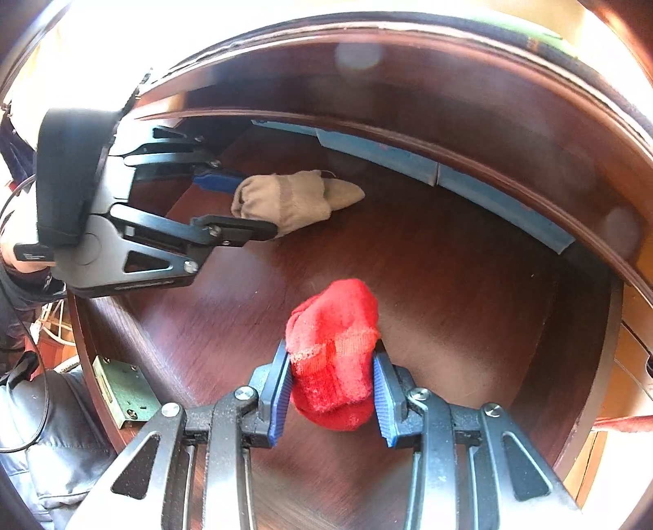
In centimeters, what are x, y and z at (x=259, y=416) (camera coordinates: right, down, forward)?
(-2.2, 4.2, 6.8)

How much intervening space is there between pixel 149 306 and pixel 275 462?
7.04 inches

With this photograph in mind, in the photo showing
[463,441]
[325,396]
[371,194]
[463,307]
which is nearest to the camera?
[463,441]

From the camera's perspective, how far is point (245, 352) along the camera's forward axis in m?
0.164

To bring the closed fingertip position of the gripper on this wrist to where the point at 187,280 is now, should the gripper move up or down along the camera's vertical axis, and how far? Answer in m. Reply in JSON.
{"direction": "up", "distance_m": 0.037}

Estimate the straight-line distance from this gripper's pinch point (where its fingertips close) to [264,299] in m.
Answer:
0.071

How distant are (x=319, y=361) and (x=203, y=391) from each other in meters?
0.119

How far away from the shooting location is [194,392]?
0.519 ft

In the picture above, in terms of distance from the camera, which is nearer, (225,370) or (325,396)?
(325,396)

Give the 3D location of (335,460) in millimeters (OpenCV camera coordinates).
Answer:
(3, 109, 125)

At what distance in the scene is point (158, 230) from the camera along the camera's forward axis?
0.090 metres

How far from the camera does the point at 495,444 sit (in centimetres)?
4.8

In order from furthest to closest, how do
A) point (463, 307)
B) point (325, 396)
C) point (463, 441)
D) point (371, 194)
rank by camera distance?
point (371, 194) → point (463, 307) → point (325, 396) → point (463, 441)

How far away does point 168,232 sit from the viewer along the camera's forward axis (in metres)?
0.093

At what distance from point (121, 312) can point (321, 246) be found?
0.742 feet

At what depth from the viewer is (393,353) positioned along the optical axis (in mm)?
145

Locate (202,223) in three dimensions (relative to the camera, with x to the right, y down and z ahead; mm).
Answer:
(-61, -28, 108)

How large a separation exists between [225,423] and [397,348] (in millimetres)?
112

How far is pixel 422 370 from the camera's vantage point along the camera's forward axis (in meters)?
0.138

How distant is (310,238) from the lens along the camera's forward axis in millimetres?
186

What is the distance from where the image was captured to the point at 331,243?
7.13 inches

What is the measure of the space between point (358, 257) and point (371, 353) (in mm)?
86

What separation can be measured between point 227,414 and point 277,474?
10.7cm

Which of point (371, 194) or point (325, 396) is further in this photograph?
point (371, 194)

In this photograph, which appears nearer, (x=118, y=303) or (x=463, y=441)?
(x=463, y=441)

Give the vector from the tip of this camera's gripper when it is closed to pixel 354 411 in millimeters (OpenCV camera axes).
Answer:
(10, 20, -30)

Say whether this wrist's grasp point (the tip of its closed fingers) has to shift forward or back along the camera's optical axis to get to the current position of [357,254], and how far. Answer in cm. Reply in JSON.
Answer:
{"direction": "forward", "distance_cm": 4.5}
